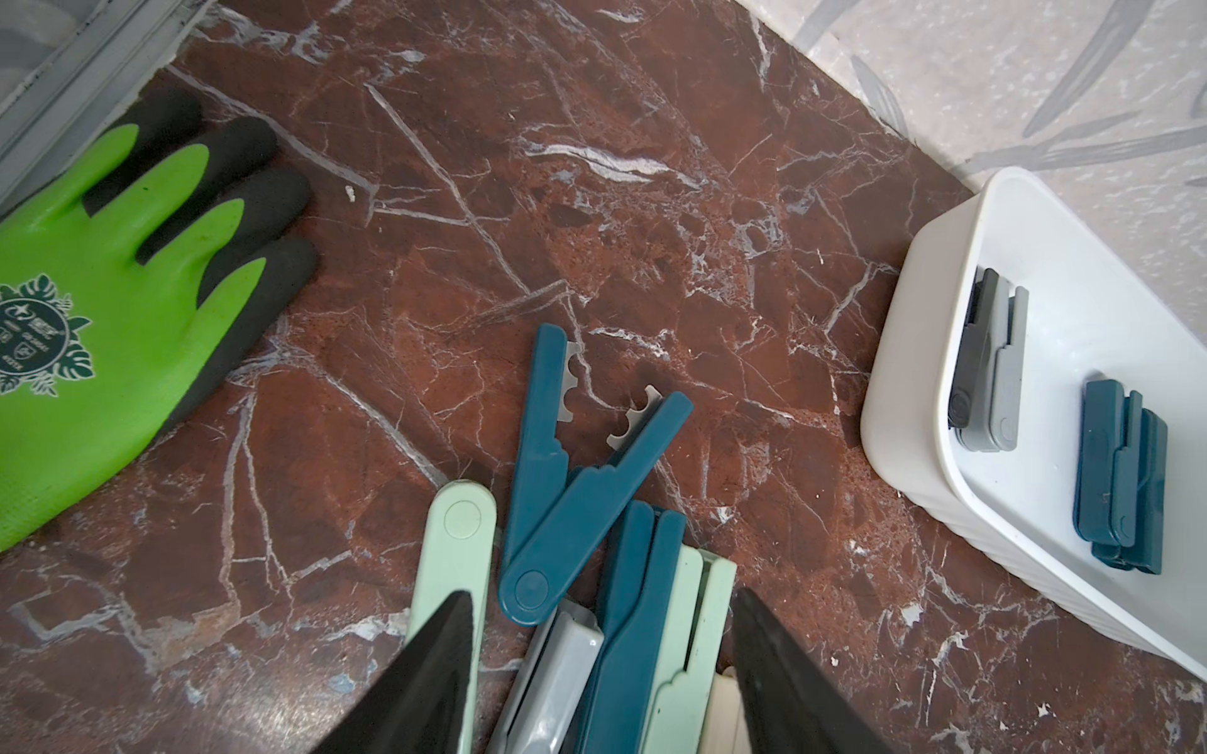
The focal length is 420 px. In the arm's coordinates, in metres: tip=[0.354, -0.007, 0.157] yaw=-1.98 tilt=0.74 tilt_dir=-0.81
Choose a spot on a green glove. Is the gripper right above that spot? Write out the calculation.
Green glove: pixel (148, 278)
Going straight down, the gripper lands at: (517, 535)
Gap right in the image ≈ -0.159 m
Gap up in the image ≈ 0.104 m
Image right, in the arm's axes = (cos(yaw), sin(yaw)) = (cos(-1.98), sin(-1.98)) = (-0.398, -0.917)
Image up, in the arm's axes = (-sin(yaw), cos(yaw)) = (0.917, -0.398)
Move = gap right * image right + gap up * image up = -0.159 * (-0.398, -0.917) + 0.104 * (0.917, -0.398) = (0.159, 0.104) m
Target = tip + move = (0.354, -0.007) + (0.159, 0.104) = (0.513, 0.097) m
Length of the move = sqrt(0.159^2 + 0.104^2) = 0.190 m
Lined up (within 0.02 m)? 0.190 >= 0.02, so no
